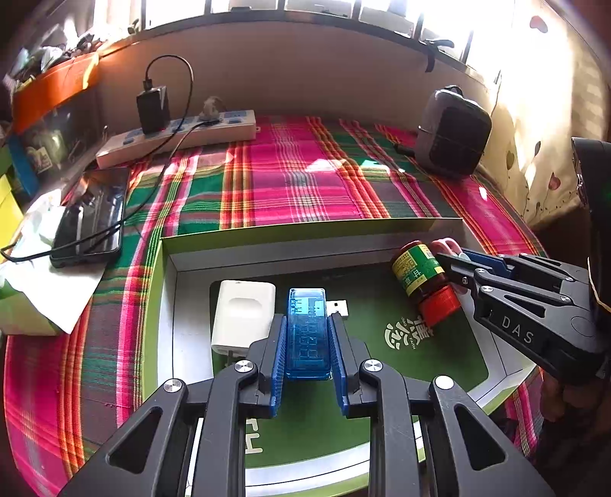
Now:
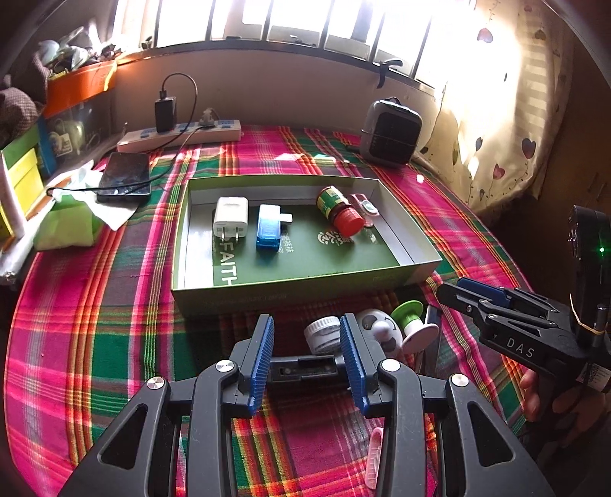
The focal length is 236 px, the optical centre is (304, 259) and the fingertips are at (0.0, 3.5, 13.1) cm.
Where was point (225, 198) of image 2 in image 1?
[232, 280]
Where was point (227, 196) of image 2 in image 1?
[237, 269]
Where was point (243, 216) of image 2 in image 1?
[264, 326]
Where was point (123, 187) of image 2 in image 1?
[82, 243]
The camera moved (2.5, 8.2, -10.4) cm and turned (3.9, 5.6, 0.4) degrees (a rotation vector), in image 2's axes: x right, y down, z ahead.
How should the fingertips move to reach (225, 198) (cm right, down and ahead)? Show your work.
In image 1: (232, 280)
Lens distortion: small
Corrected for the turn = (232, 280) rotated by (-3.9, -5.6, -0.4) degrees = (205, 298)
Shift in y = 298 - 198 = 100 px
Pixels from centre = 298 - 259 = 39 px
Depth = (focal length · move down - pixels from centre · move ahead) / shift = (236 · 8.2 - 39 · (-10.4)) / 100 = (1935.2 - (-405.6)) / 100 = 2340.8 / 100 = 23.4 cm
Right of the camera ≈ -8.5 cm
Down from the camera ≈ -6.6 cm
Offset = (right, down, depth) - fingertips = (-8.5, -6.6, 23.4) - (0.0, 3.5, 13.1) = (-8.5, -10.1, 10.3) cm
If I closed now, would that point be between the fingertips? no
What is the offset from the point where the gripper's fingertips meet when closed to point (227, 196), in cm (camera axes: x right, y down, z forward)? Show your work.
In image 1: (237, 269)
Lens distortion: small
Corrected for the turn = (237, 269) rotated by (-3.9, -5.6, -0.4) degrees = (211, 286)
Shift in y = 286 - 196 = 90 px
Pixels from centre = 286 - 259 = 27 px
Depth = (focal length · move down - pixels from centre · move ahead) / shift = (236 · 8.2 - 27 · (-10.4)) / 90 = (1935.2 - (-280.8)) / 90 = 2216 / 90 = 24.6 cm
Right of the camera ≈ -8.6 cm
Down from the camera ≈ -7.1 cm
Offset = (right, down, depth) - fingertips = (-8.6, -7.1, 24.6) - (0.0, 3.5, 13.1) = (-8.6, -10.6, 11.5) cm
If I closed now, would that point be between the fingertips? no
